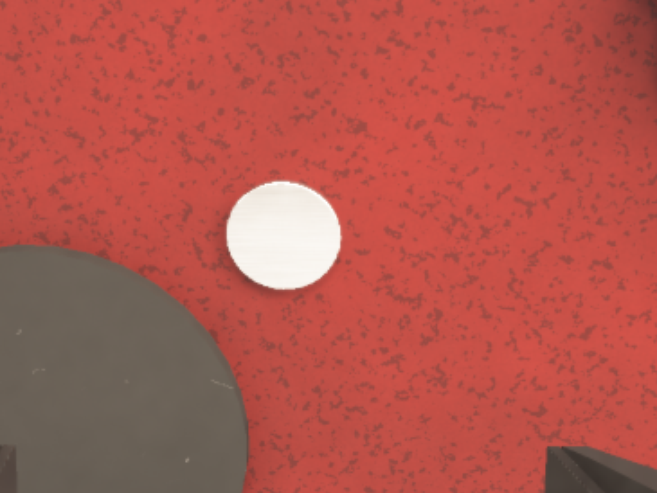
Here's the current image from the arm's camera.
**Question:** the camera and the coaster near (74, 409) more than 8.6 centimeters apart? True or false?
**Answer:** True.

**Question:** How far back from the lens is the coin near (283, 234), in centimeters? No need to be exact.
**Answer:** 18 centimeters.

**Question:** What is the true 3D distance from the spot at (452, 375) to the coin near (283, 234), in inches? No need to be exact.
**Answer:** 2 inches.

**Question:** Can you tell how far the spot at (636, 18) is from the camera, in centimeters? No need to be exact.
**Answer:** 17 centimeters.

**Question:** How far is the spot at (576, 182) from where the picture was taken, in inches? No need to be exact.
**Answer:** 7 inches.

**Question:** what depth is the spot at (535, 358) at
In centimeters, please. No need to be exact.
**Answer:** 19 centimeters.

